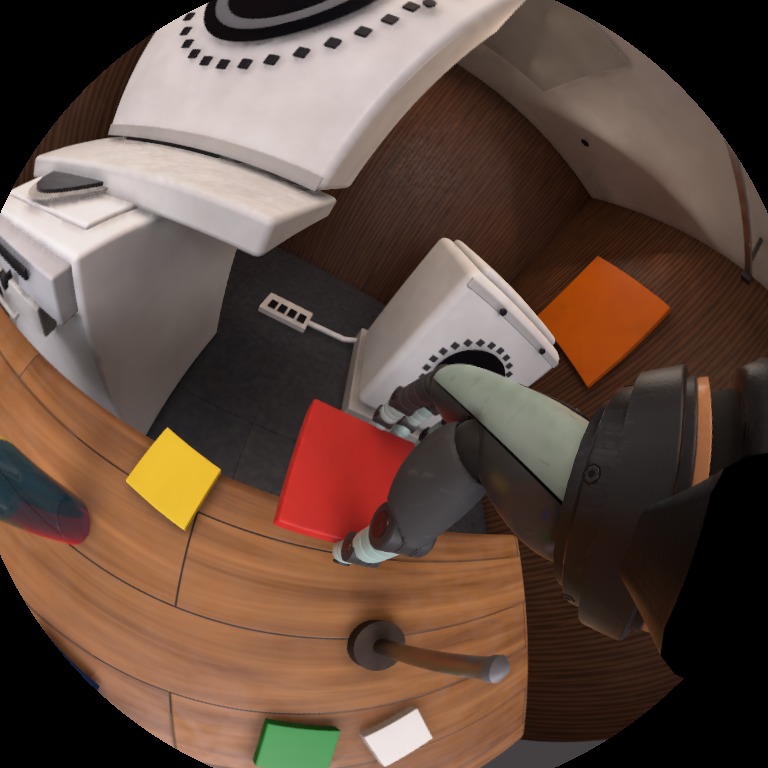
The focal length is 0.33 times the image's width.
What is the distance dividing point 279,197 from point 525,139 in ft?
8.640

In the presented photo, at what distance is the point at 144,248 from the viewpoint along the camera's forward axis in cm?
35.2

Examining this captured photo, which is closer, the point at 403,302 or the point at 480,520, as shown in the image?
the point at 403,302

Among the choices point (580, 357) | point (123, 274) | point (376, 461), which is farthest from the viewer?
point (580, 357)

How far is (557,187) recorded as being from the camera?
1628 mm

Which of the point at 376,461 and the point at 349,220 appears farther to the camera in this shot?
the point at 349,220

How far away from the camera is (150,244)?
367 mm

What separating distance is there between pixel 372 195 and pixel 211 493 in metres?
2.588

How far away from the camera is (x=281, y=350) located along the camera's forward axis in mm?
1520

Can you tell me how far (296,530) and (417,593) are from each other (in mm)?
302

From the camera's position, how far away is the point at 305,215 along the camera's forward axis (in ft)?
1.855

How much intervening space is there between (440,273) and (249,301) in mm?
1334

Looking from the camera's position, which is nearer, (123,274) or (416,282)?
(123,274)

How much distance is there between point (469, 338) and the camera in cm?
111.1

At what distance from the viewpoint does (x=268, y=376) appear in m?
1.347

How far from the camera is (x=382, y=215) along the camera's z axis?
2.099 m

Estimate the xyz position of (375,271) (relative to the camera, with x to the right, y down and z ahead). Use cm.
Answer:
(-9.1, -120.6, 253.5)

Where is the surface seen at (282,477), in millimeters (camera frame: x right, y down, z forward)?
(-471, 434, 1057)

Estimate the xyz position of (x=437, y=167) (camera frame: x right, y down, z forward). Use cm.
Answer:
(49.8, -201.6, 171.6)

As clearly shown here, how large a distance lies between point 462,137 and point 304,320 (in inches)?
88.30

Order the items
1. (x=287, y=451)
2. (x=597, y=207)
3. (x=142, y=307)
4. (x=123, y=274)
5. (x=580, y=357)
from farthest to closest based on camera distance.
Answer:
(x=597, y=207) → (x=580, y=357) → (x=287, y=451) → (x=142, y=307) → (x=123, y=274)

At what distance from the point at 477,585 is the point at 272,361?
1.467 metres

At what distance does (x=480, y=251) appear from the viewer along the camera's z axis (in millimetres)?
2298
